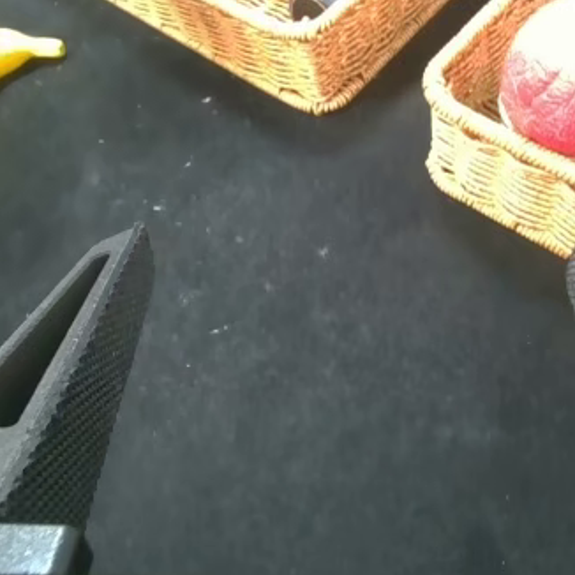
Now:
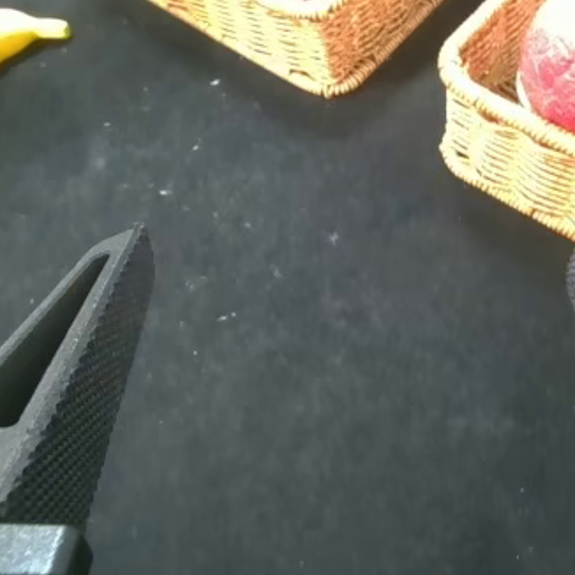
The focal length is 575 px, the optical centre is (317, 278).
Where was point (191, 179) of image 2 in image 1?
[184, 194]
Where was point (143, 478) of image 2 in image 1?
[137, 489]
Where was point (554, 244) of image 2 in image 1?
[537, 256]
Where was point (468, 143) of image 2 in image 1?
[453, 159]
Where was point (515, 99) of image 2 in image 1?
[498, 117]
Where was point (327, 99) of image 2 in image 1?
[316, 117]
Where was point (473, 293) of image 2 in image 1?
[459, 305]
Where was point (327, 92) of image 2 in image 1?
[316, 110]
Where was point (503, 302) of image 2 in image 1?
[488, 314]
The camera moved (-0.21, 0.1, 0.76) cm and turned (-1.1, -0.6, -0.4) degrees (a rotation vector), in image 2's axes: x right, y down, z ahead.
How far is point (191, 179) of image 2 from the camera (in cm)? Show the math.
In image 1: (184, 194)
Lens distortion: small
Corrected for the turn = (184, 194) rotated by (1.1, 0.6, 0.4) degrees = (191, 182)
Parallax in y = 182 - 179 = 3 px, too small to triangulate
Depth by eye ~ 36.1 cm
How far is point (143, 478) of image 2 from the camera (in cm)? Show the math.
In image 1: (137, 489)
Lens distortion: small
Corrected for the turn = (137, 489) rotated by (1.1, 0.6, 0.4) degrees = (143, 475)
Parallax in y = 475 - 478 = -3 px, too small to triangulate
Depth by eye ~ 28.1 cm
